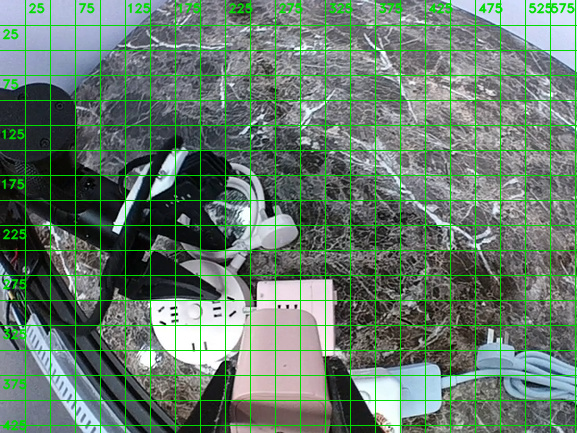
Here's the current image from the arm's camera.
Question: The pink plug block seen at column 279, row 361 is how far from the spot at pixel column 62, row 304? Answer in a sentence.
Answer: The segment joining the spot at pixel column 62, row 304 and the pink plug block seen at column 279, row 361 has a length of 39.8 centimeters.

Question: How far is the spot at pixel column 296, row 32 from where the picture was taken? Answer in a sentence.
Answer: The distance from the camera to the spot at pixel column 296, row 32 is 40.9 centimeters.

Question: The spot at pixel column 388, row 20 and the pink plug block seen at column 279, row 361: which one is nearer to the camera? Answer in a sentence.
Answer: In the comparison between the spot at pixel column 388, row 20 and the pink plug block seen at column 279, row 361, the closer to the camera is the pink plug block seen at column 279, row 361.

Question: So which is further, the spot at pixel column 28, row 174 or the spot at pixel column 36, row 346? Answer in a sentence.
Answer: Of the two, the spot at pixel column 28, row 174 and the spot at pixel column 36, row 346, the farther is the spot at pixel column 36, row 346.

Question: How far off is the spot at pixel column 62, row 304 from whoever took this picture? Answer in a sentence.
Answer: The spot at pixel column 62, row 304 appears at a camera distance of 33.6 centimeters.

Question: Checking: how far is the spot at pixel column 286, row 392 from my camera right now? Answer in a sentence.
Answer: The distance between the lens and the spot at pixel column 286, row 392 is 7.0 centimeters.

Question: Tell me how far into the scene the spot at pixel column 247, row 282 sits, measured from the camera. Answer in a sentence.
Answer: From the lens, the spot at pixel column 247, row 282 is about 30.1 centimeters away.

